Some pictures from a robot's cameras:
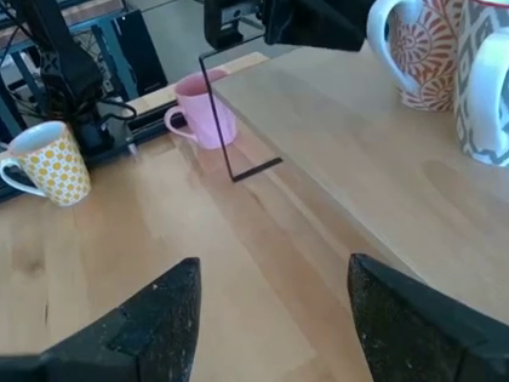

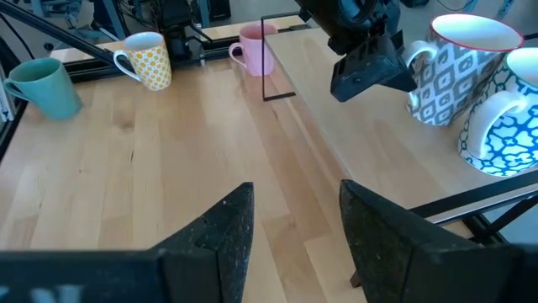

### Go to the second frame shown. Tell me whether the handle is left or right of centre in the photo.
right

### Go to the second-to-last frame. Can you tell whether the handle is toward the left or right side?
right

